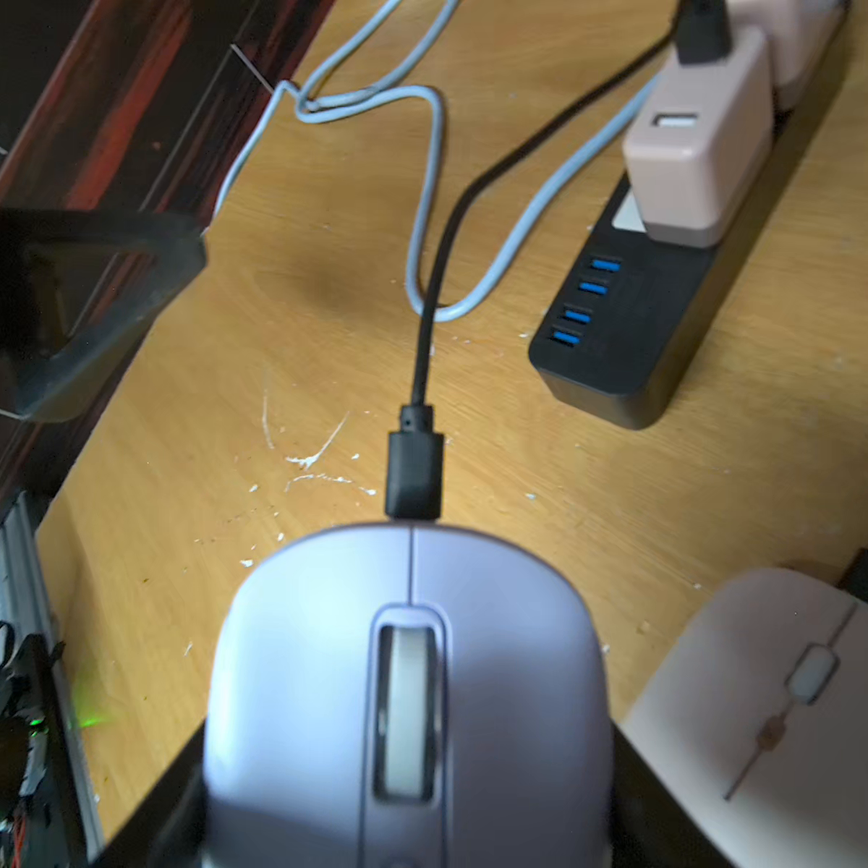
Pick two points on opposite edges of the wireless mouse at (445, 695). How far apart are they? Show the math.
Actual size: about 5.5 cm
Edge pixels: (210, 695), (605, 695)
Size in the image = 605 - 210 = 395 px
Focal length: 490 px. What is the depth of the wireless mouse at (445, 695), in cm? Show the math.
Distance from the camera = focal length * actual size / size in the image = 490 * 5.5 / 395 = 6.8 cm
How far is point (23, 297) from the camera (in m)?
0.151
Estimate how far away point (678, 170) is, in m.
0.149
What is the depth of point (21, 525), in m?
0.552
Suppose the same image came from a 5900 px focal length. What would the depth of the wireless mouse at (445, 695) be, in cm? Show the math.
Distance from the camera = focal length * actual size / size in the image = 5900 * 5.5 / 395 = 82.2 cm
